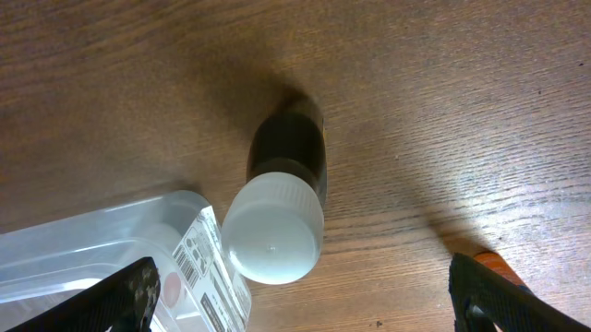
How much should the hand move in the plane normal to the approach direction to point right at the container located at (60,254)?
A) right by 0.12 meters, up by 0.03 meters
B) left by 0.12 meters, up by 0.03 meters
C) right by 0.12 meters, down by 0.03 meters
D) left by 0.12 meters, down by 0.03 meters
D
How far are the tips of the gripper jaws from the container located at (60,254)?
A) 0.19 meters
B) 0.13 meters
B
